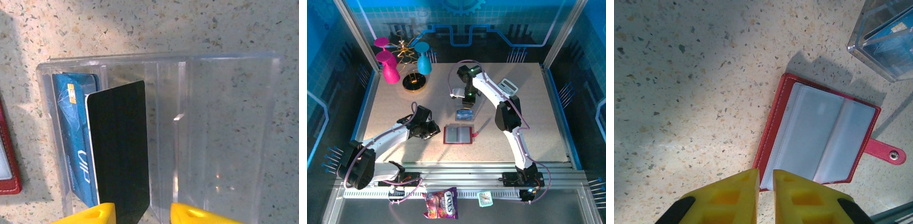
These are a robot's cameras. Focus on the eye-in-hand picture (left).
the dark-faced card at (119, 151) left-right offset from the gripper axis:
1.2 centimeters left
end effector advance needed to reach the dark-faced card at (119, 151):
3.3 centimeters
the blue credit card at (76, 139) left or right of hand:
left
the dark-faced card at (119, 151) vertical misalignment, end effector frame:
1.0 centimeters up
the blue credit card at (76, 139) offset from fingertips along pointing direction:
4.7 centimeters
